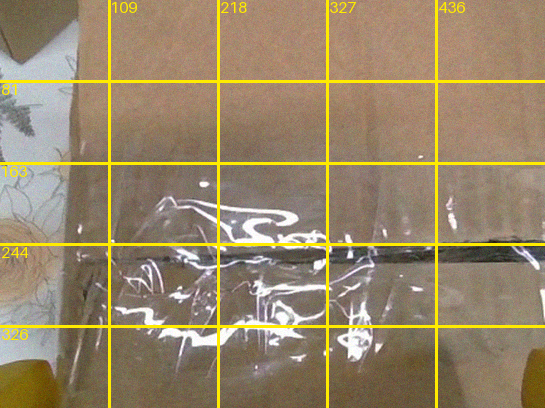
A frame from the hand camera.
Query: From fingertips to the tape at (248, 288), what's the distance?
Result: 1.9 cm
